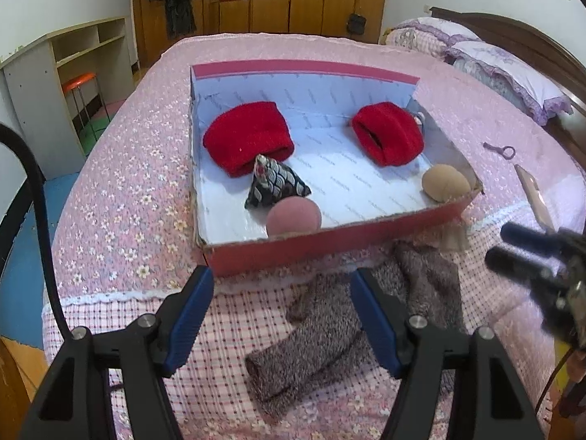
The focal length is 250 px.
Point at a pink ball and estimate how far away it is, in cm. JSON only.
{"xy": [293, 218], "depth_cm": 16.9}
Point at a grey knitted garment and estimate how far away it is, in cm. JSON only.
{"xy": [332, 343], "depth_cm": 13.7}
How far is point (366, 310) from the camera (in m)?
0.090
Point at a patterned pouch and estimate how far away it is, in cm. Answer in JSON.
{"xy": [277, 187], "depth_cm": 19.3}
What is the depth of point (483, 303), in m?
0.171
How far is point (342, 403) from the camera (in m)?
0.127
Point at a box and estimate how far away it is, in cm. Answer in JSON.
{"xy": [332, 249], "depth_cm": 18.7}
